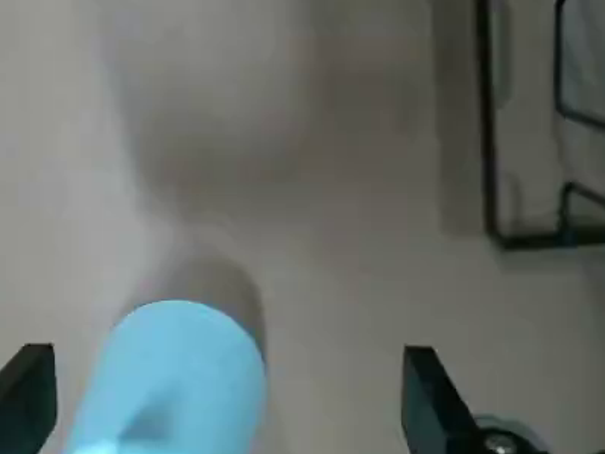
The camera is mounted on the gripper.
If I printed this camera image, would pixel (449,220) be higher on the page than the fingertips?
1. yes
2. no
1.
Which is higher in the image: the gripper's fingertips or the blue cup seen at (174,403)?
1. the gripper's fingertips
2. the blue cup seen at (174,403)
1.
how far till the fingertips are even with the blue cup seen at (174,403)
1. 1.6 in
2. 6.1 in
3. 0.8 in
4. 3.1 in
1.
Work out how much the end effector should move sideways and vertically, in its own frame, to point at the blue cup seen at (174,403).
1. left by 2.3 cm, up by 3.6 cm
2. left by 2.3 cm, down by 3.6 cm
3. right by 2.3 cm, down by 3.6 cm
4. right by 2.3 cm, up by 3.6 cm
2.
